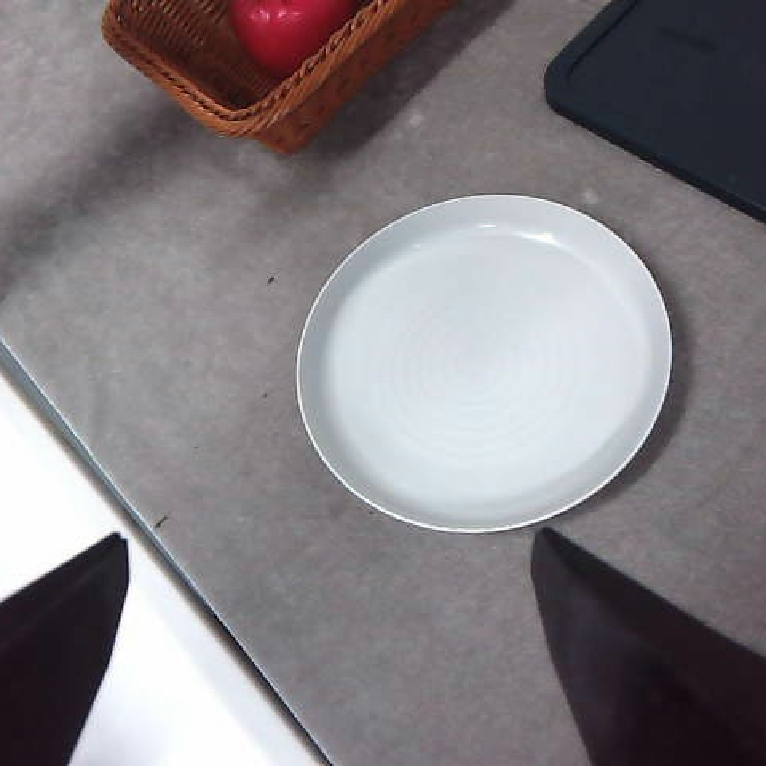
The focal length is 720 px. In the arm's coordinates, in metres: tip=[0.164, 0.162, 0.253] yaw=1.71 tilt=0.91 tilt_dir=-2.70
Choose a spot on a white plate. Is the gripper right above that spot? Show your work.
White plate: at (485, 364)
Going straight down, the gripper lands at: (512, 679)
Offset right in the picture ≈ 0.005 m, ignoring height (the point only appears left of the landing spot because of the viewpoint)
Offset up in the picture ≈ 0.150 m
Picture right, in the arm's axes = (cos(yaw), sin(yaw)) = (cos(1.71), sin(1.71)) = (-0.139, 0.990)
Picture up, in the arm's axes = (-sin(yaw), cos(yaw)) = (-0.990, -0.139)
Move = offset right × picture right + offset up × picture up = 0.005 × (-0.139, 0.990) + 0.150 × (-0.990, -0.139) = (-0.149, -0.016) m
Target = tip + move = (0.164, 0.162) + (-0.149, -0.016) = (0.015, 0.146) m
Length of the move = √((-0.149)² + (-0.016)²) = 0.150 m
Lined up (within 0.02 m)? 0.150 ≥ 0.02, so no
